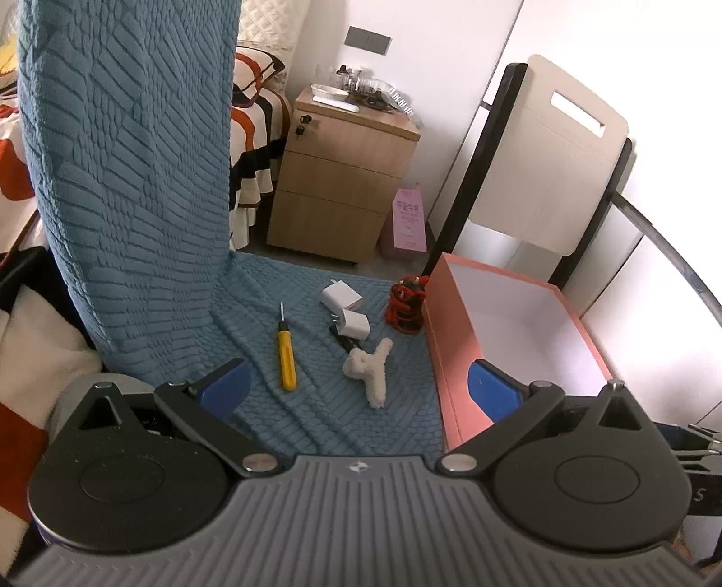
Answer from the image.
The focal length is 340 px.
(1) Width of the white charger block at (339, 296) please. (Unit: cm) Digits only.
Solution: 5.9
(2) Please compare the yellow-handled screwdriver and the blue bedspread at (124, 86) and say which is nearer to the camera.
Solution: blue bedspread
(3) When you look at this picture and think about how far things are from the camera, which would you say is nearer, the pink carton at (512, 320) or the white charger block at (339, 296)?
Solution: white charger block
